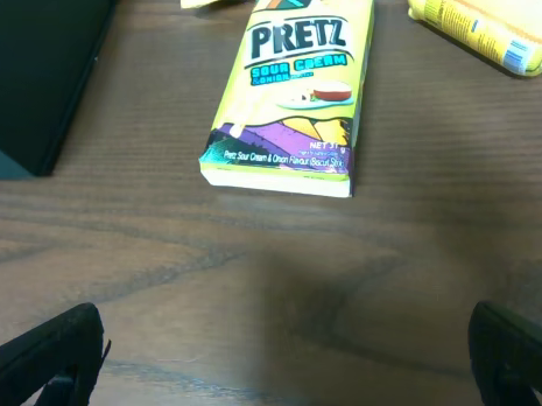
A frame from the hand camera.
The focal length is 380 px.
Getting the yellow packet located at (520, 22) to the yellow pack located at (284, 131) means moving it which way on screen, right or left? Left.
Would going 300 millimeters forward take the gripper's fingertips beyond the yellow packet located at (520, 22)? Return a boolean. True
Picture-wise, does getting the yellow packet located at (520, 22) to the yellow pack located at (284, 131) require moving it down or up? Down.
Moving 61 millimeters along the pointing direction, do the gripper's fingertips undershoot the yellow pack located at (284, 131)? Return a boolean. True
